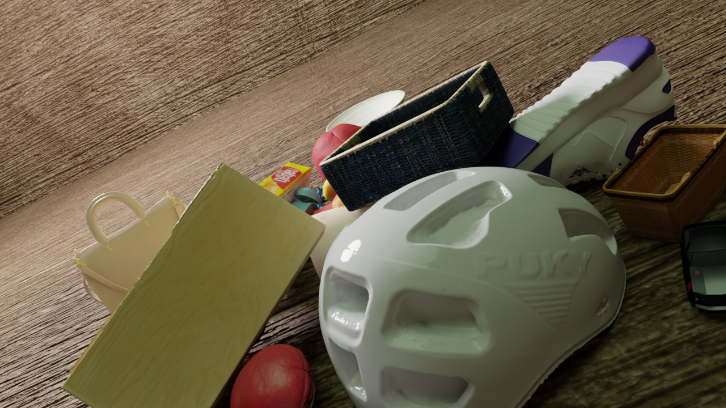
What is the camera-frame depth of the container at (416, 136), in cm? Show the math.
Edges: (333, 188), (508, 98)
True size parallel to the image plane: about 22.6 cm
Apparent size = sqrt((508 - 333)^2 + (188 - 98)^2) = 197 px
Focal length: about 520 px
Depth = focal length * true size / apparent size = 520 * 22.6 / 197 = 59.7 cm
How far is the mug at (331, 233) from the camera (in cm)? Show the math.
Edges: (365, 208), (318, 276)
True size parallel to the image plane: about 10.4 cm
Apparent size = sqrt((365 - 318)^2 + (276 - 208)^2) = 83 px
Depth = focal length * true size / apparent size = 520 * 10.4 / 83 = 65.2 cm
